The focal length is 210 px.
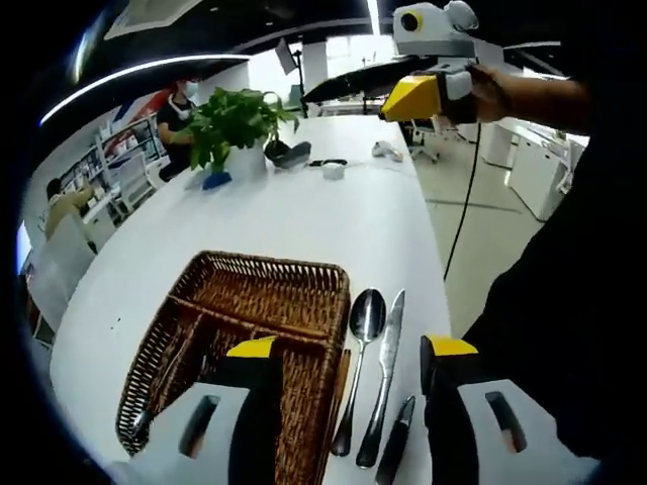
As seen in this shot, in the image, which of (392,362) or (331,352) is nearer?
(331,352)

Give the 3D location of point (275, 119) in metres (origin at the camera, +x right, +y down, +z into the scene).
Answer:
(-0.206, -0.390, 0.539)

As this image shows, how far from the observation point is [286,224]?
41.2 cm

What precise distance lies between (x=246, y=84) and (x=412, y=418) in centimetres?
610.6

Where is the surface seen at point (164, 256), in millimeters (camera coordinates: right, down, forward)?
(-418, 18, 368)

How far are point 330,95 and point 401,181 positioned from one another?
37.8cm

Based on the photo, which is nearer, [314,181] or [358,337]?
[358,337]

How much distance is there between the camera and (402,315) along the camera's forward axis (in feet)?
0.836

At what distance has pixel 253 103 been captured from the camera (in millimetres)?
432

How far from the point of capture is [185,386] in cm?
16.2

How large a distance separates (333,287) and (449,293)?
1.069 metres

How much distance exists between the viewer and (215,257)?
292mm

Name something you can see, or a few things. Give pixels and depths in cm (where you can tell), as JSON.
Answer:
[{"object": "potted plant", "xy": [238, 121], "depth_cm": 45.2}, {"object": "wicker tray", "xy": [274, 265], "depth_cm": 27.6}, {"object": "table knife", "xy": [385, 366], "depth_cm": 20.8}, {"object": "black cable", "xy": [463, 216]}, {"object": "spoon", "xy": [364, 337], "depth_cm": 23.5}, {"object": "dark-handled utensil", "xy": [396, 454]}]

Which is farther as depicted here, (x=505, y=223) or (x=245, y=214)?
(x=505, y=223)

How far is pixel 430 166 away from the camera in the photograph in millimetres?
2418

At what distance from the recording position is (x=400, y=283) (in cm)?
29.3

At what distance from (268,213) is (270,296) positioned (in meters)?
0.231

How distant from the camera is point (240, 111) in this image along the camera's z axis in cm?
43.5
